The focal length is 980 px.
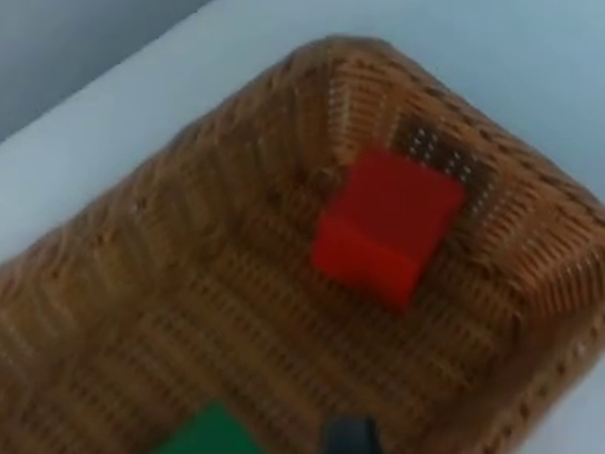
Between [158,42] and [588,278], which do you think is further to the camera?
[158,42]

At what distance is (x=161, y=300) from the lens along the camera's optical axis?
0.456 metres

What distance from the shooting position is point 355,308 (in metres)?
0.463

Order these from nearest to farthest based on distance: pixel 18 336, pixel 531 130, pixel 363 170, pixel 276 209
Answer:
1. pixel 18 336
2. pixel 363 170
3. pixel 276 209
4. pixel 531 130

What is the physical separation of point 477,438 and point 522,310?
10.4cm

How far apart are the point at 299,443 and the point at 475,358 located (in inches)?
3.57

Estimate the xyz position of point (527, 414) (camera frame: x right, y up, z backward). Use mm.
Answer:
(87, -73, -385)

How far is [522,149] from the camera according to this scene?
448 millimetres

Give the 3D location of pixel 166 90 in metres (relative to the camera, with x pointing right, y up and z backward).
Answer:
(-0.074, 0.074, -0.533)

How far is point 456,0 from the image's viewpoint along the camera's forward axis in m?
0.586

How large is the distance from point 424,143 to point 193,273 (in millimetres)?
127

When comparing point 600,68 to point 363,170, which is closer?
point 363,170

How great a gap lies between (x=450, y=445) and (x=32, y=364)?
0.179 metres

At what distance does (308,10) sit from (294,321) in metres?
0.207

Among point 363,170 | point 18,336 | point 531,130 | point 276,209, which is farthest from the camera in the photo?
point 531,130

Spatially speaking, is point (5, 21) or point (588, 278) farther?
point (5, 21)

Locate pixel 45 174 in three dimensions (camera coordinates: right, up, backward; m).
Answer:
(-0.131, 0.027, -0.499)

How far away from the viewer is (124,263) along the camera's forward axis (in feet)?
1.420

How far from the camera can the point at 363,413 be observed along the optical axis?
17.15 inches

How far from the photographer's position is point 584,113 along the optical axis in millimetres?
547

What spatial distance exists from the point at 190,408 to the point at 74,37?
0.756 feet

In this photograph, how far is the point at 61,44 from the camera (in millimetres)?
539

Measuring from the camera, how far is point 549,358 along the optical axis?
401 millimetres
